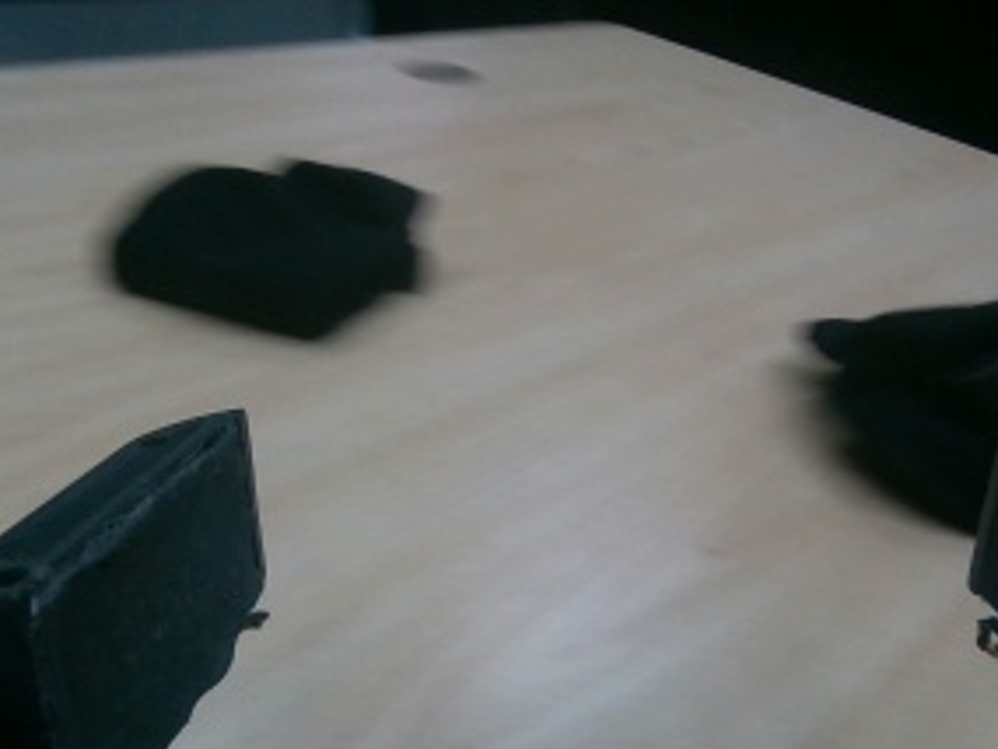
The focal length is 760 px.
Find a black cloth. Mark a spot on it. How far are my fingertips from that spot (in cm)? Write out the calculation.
Where the fingertips would meet: at (611, 471), depth ≈ 11.4 cm
Black cloth: at (264, 250), depth ≈ 24.2 cm
Ahead = object depth - fingertip depth = 24.2 - 11.4 = 12.8 cm
Right of the fingertips ≈ -10.0 cm
Down from the fingertips ≈ -6.2 cm
Distance = √(ahead² + right² + down²) = √(12.8² + (-10.0)² + (-6.2)²) = 17.4 cm
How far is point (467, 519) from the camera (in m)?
0.194
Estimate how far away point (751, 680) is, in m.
0.166
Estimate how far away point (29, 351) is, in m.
0.230
